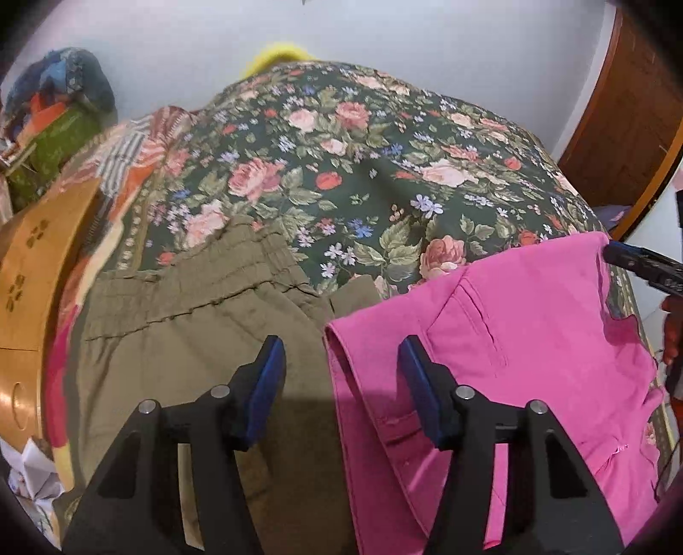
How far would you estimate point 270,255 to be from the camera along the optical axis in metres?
0.160

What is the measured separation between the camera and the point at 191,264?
147 millimetres

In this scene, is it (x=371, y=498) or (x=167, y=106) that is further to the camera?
(x=167, y=106)

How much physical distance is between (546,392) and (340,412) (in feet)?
0.387

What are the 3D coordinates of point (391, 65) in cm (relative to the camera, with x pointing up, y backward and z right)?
(102.1, -95.5, 23.7)

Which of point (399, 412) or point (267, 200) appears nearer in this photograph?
point (399, 412)

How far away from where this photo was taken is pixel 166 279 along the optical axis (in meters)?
0.144

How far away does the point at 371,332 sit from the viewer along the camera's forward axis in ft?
0.403

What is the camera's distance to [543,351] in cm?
11.7

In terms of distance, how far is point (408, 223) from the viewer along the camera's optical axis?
19.9 centimetres

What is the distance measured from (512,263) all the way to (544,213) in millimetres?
105

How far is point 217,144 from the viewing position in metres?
0.281

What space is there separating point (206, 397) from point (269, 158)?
0.266 m

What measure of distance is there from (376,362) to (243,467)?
0.081 m

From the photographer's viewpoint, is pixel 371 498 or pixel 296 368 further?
pixel 296 368

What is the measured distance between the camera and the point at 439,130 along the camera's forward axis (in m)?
0.319

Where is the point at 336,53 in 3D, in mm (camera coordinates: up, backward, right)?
(1008, -873, -26)
